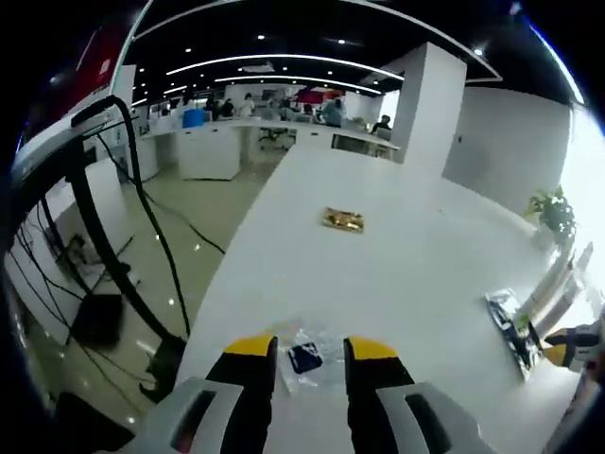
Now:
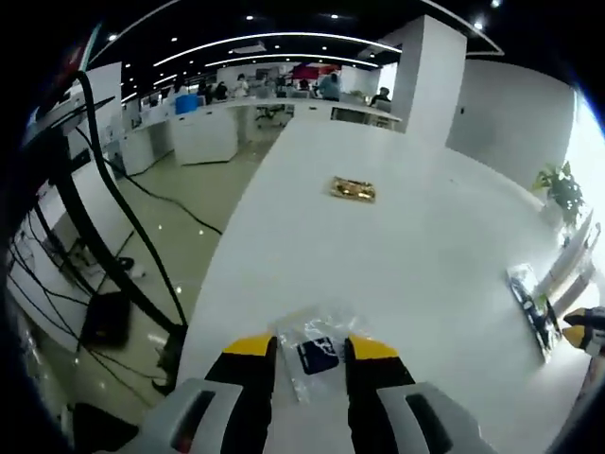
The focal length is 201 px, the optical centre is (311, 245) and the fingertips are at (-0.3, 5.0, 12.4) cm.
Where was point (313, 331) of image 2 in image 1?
[302, 337]
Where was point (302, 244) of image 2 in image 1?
[295, 266]
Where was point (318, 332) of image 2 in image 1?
[306, 337]
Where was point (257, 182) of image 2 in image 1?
[259, 206]
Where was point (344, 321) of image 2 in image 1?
[327, 330]
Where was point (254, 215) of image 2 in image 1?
[256, 237]
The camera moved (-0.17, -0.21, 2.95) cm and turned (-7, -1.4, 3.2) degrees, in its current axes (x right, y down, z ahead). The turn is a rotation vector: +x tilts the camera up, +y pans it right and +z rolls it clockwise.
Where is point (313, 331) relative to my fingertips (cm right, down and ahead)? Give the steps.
Match in image 1: (302, 337)
Lens distortion: too large to triangulate
Estimated depth: about 13.0 cm
Right of the camera: about 0.1 cm
Down from the camera: about 5.9 cm
Offset = (right, down, depth) - fingertips = (0.1, 5.9, 13.0) - (-0.3, 5.0, 12.4) = (0.4, 0.9, 0.6) cm
Would the fingertips close on that exact spot? maybe
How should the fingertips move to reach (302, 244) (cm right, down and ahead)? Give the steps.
Match in image 1: (295, 266)
Lens distortion: small
Without the rotation = (295, 266) rotated by (7, 1.4, -3.2) degrees = (301, 242)
Shift in y = 242 - 244 = -2 px, too small to triangulate
Estimated depth: about 19.1 cm
Right of the camera = (x - centre x) * depth / focal length = (302 - 311) * 19.1 / 201 = -0.9 cm
Down from the camera = (y - centre y) * depth / focal length = (244 - 245) * 19.1 / 201 = -0.1 cm
Offset = (right, down, depth) - fingertips = (-0.9, -0.1, 19.1) - (-0.3, 5.0, 12.4) = (-0.6, -5.1, 6.7) cm
Would the fingertips close on that exact spot? no
